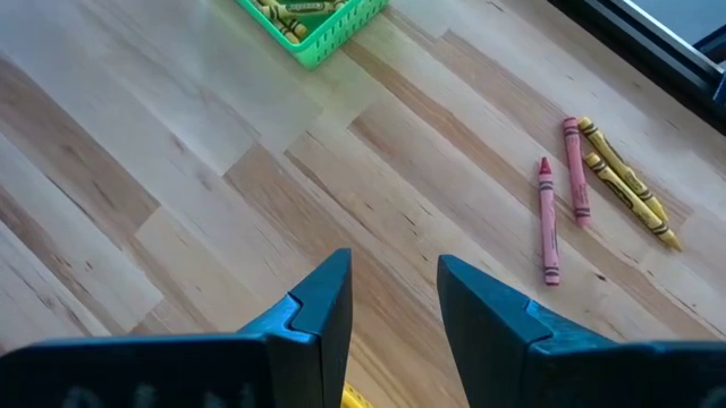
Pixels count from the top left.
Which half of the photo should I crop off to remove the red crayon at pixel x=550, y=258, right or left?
right
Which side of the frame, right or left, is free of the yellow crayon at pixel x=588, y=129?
left
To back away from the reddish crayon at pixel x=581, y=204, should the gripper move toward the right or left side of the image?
left
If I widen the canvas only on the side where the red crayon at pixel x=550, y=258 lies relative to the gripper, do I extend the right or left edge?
right
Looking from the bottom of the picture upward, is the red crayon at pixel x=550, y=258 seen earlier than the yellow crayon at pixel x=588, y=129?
yes
